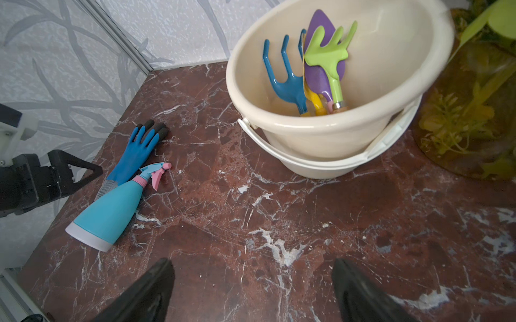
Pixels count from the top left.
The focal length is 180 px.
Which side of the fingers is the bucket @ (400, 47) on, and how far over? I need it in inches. right 6.5 inches
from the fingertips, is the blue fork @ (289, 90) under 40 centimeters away yep
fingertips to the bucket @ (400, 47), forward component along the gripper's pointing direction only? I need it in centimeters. approx. 17.5 centimeters
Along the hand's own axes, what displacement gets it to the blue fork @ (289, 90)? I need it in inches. right 2.2 inches / up 2.2 inches / forward 9.4 inches
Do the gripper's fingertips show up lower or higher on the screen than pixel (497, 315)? higher
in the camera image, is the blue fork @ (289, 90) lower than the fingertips nope
